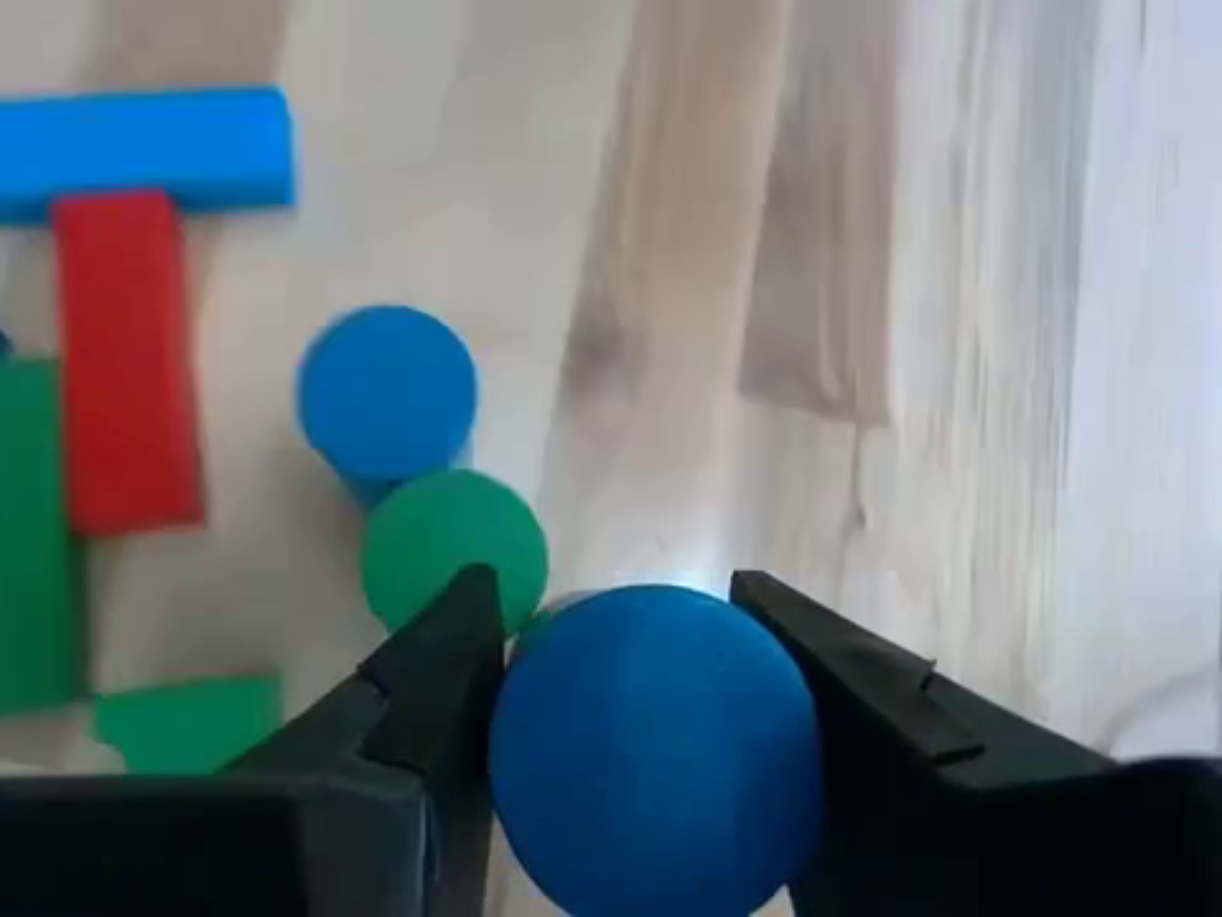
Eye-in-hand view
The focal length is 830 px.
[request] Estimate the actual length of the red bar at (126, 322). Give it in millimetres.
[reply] about 77 mm
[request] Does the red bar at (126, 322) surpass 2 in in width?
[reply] nope
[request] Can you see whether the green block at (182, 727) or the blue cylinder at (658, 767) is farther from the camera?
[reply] the green block
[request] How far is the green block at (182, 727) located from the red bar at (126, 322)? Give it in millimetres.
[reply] about 87 mm
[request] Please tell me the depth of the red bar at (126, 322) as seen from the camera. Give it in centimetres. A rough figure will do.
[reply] about 18 cm
